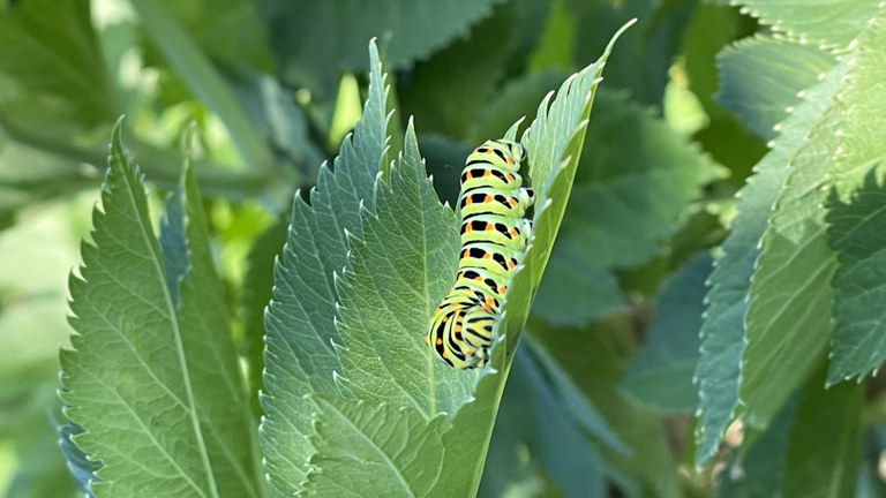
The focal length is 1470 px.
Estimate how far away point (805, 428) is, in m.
0.275
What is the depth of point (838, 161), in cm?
21.3
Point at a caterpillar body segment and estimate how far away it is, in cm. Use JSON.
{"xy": [482, 253], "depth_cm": 21.3}
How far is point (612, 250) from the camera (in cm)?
31.9
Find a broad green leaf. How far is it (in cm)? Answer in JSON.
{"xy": [316, 293], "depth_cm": 21.1}
